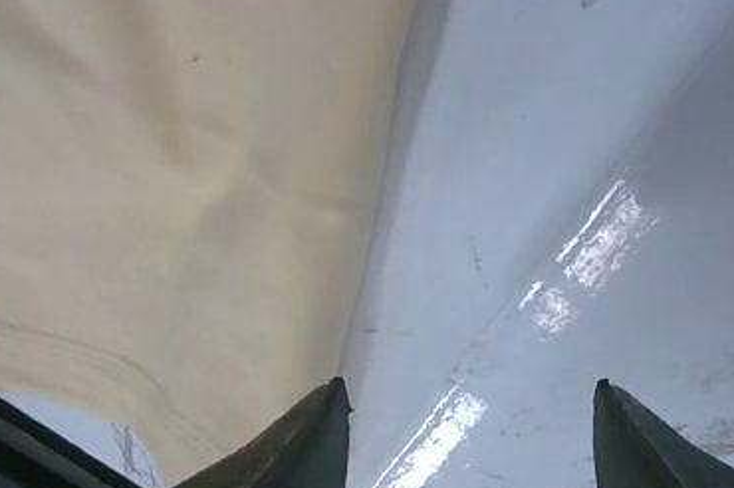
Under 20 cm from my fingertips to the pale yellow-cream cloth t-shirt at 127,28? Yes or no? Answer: Yes
